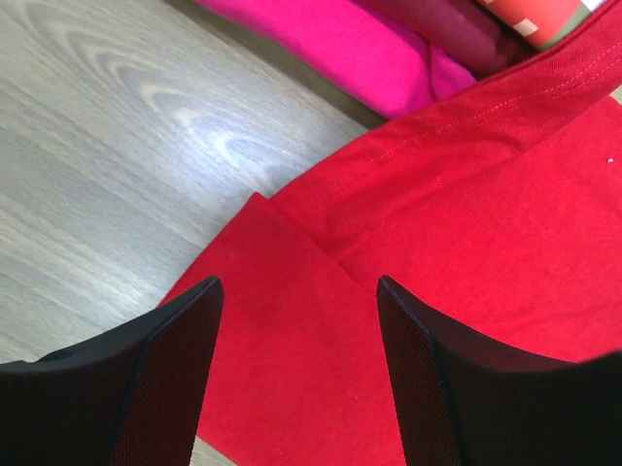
the spot at pixel (x=38, y=120) z distance from camera - 195 millimetres
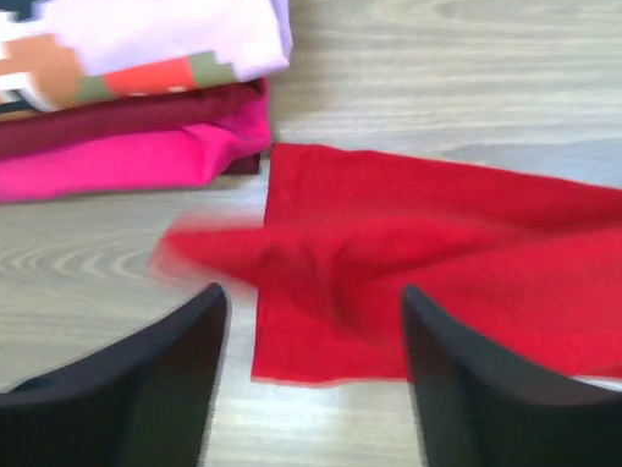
the spot at pixel (x=286, y=338) z distance from camera - 314 millimetres
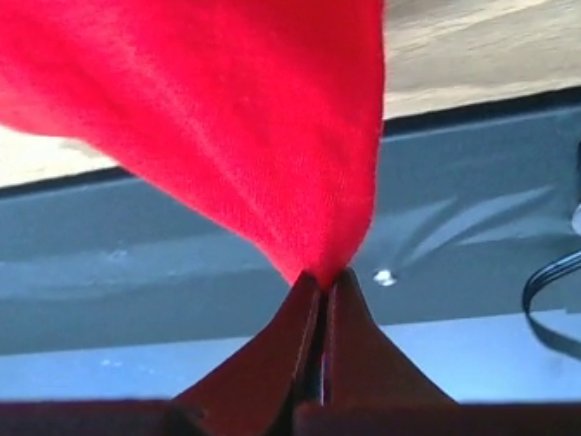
the spot at pixel (x=90, y=372) z distance from camera - 427 millimetres
